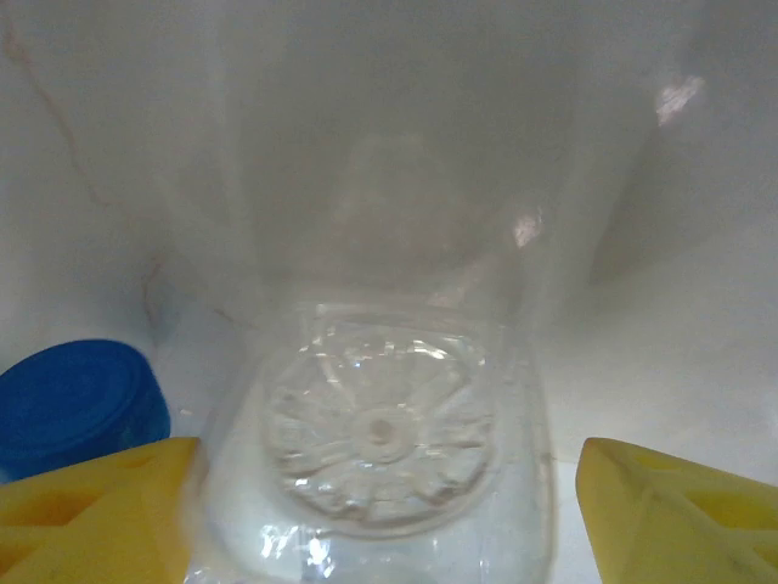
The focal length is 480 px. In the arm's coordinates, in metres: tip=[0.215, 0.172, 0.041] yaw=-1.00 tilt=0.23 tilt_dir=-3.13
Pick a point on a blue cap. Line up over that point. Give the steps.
Blue cap: pixel (77, 405)
Where the gripper would land: (407, 362)
Error right in the image ≈ -0.060 m
Error up in the image ≈ 0.012 m (as if seen from straight overhead; perspective puts the point's pixel below the landing spot)
Image right, in the arm's axes = (cos(yaw), sin(yaw)) = (cos(-1.00), sin(-1.00)) = (0.540, -0.841)
Image up, in the arm's axes = (-sin(yaw), cos(yaw)) = (0.841, 0.540)
Move = error right · image right + error up · image up = -0.060 · (0.540, -0.841) + 0.012 · (0.841, 0.540) = (-0.022, 0.057) m
Target = tip + move = (0.215, 0.172) + (-0.022, 0.057) = (0.193, 0.229) m
Distance to move = √((-0.022)² + 0.057²) = 0.061 m
Lined up already (within 0.02 m)? 0.061 ≥ 0.02, so no
